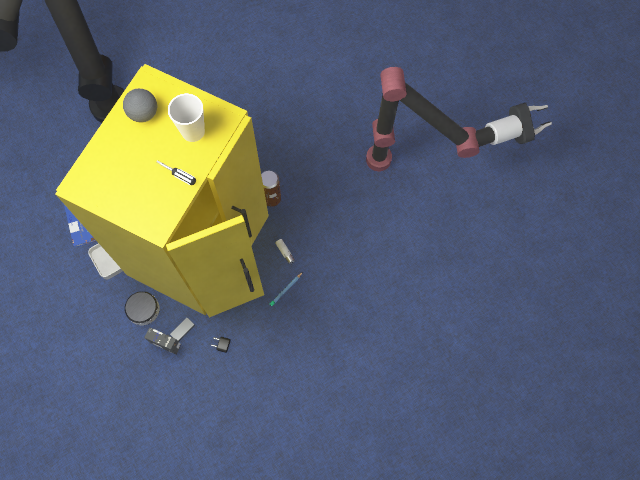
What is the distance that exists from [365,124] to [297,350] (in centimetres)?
68.5

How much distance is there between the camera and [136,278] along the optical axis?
1874 millimetres

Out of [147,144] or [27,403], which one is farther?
[27,403]

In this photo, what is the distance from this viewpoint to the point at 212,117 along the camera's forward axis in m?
1.44

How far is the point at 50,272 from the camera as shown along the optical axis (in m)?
1.91

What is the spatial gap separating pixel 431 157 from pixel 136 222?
0.96 metres

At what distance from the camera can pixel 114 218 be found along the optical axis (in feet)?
4.49

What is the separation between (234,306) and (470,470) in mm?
721

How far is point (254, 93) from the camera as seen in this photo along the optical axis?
2.09 metres

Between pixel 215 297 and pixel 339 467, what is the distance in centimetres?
51.6

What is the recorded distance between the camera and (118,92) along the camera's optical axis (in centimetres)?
205.1

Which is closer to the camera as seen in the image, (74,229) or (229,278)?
(229,278)

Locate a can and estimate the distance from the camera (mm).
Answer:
(271,187), 1850 mm

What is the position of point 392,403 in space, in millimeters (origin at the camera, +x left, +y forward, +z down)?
(-183, 1797, 413)

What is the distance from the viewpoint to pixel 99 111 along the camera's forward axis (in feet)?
6.66

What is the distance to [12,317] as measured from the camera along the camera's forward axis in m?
1.87

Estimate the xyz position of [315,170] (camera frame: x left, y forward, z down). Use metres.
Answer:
(0.013, 2.011, -0.196)

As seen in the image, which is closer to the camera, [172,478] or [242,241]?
[242,241]

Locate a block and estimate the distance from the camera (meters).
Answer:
(182, 329), 1.843 meters
